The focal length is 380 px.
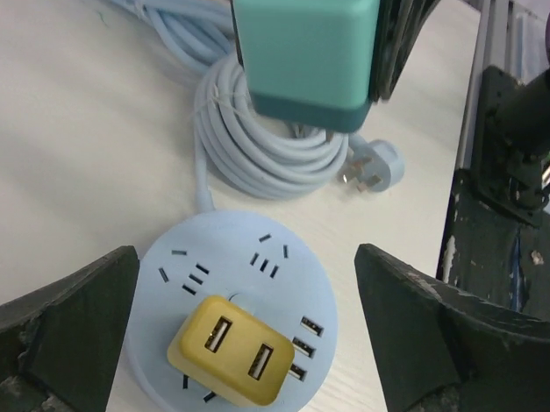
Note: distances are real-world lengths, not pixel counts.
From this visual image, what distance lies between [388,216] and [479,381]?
0.22 m

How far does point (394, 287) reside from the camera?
11.2 cm

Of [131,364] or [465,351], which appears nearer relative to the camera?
[465,351]

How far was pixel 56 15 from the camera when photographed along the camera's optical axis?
0.844 feet

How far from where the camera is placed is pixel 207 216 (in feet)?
0.66

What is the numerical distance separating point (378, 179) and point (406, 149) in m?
0.07

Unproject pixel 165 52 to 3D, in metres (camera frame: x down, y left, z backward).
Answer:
(-0.116, 0.083, -0.280)

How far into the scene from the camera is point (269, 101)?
0.423 feet

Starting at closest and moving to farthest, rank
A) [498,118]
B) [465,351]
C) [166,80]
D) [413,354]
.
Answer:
[465,351], [413,354], [166,80], [498,118]

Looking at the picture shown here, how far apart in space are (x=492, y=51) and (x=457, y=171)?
229mm

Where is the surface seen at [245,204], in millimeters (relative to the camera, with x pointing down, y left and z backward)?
(-1, 20, -247)

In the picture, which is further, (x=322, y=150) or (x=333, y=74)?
(x=322, y=150)

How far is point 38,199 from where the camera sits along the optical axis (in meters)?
0.20

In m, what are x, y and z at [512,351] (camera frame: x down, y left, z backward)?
(0.023, -0.038, -0.063)

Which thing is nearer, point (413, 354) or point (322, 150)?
point (413, 354)

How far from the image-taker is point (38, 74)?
231 mm

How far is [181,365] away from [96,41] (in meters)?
0.23

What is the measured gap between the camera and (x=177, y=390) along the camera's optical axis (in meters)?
0.16

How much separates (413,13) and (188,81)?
196 mm

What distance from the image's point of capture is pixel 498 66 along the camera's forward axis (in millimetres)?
462

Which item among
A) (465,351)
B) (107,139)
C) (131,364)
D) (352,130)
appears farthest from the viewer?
(107,139)

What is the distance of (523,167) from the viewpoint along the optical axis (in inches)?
14.26

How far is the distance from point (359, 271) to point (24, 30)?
0.867 feet
